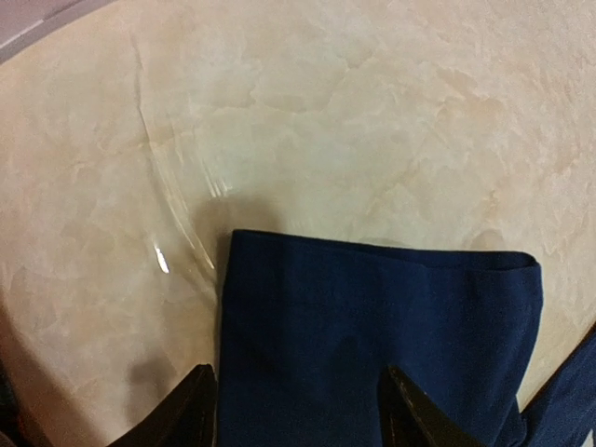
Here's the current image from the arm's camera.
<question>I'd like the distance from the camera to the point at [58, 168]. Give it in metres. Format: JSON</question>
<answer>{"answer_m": 0.113}</answer>
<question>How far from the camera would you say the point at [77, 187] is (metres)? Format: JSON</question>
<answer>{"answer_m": 0.114}</answer>
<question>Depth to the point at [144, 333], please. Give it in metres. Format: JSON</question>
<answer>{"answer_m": 0.115}</answer>
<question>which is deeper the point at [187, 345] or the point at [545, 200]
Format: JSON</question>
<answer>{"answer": "point at [545, 200]"}</answer>
